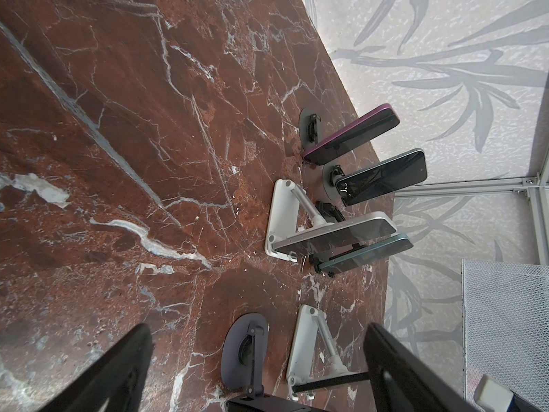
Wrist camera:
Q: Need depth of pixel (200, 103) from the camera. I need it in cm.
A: 25.8cm
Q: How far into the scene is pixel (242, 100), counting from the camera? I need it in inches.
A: 12.2in
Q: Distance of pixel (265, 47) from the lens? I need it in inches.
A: 13.8in
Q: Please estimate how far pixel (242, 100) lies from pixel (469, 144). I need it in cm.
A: 71.8cm
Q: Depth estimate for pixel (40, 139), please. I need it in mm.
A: 153mm
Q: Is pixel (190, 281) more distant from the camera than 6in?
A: Yes
